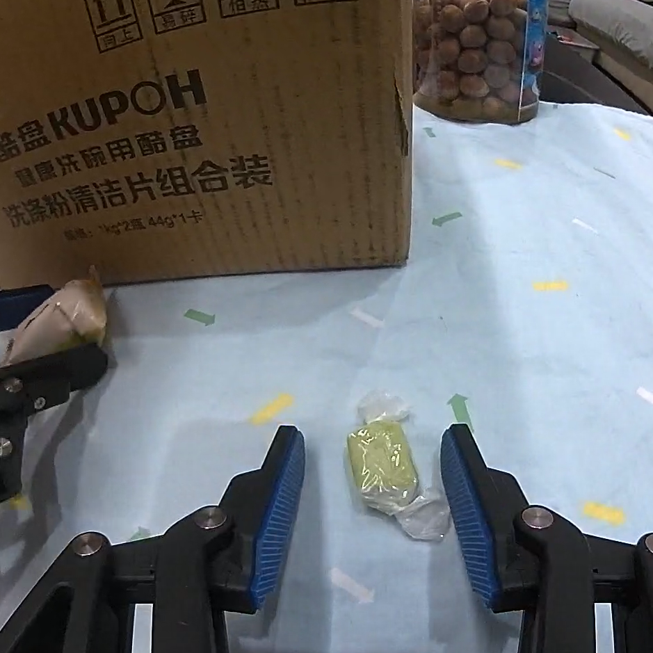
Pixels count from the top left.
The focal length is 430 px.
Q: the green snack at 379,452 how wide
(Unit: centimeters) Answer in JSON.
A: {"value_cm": 1.8}
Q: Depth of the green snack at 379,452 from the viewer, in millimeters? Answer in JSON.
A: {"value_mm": 121}
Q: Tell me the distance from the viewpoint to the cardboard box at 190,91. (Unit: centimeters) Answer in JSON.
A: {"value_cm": 11.1}
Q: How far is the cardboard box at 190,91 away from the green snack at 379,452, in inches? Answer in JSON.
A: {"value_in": 4.9}
